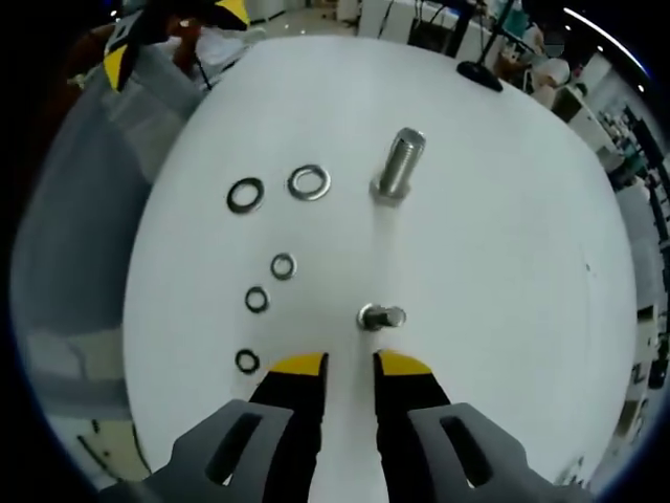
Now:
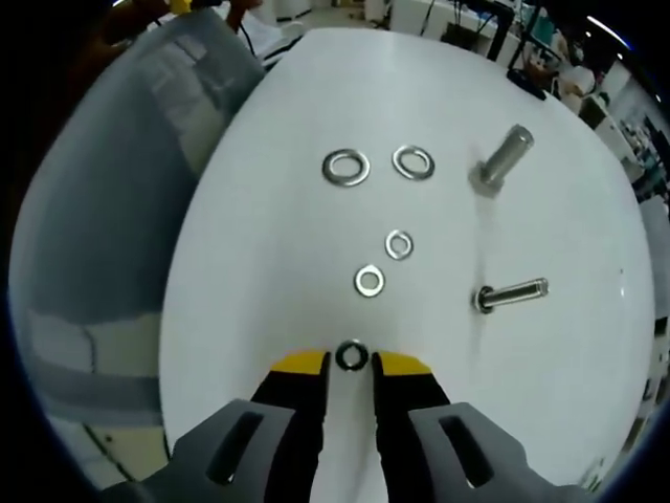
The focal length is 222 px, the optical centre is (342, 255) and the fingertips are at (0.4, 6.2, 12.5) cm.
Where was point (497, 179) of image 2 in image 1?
[397, 188]
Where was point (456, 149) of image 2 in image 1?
[362, 160]
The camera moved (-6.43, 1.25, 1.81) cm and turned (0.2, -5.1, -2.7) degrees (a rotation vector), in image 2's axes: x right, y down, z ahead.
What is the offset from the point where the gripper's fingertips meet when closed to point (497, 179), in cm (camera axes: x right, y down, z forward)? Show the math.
Match in image 1: (397, 188)
Lens distortion: too large to triangulate
Estimated depth ~ 13.7 cm
Right of the camera ~ 12.3 cm
Down from the camera ~ -6.0 cm
Offset = (right, down, depth) - fingertips = (12.3, -6.0, 13.7) - (0.4, 6.2, 12.5) = (11.9, -12.2, 1.2) cm
Between the fingers? no
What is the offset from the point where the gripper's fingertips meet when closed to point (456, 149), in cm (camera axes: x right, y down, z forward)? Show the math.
Match in image 1: (362, 160)
Lens distortion: too large to triangulate
Estimated depth ~ 16.7 cm
Right of the camera ~ 10.5 cm
Down from the camera ~ -9.7 cm
Offset = (right, down, depth) - fingertips = (10.5, -9.7, 16.7) - (0.4, 6.2, 12.5) = (10.1, -15.9, 4.2) cm
Between the fingers? no
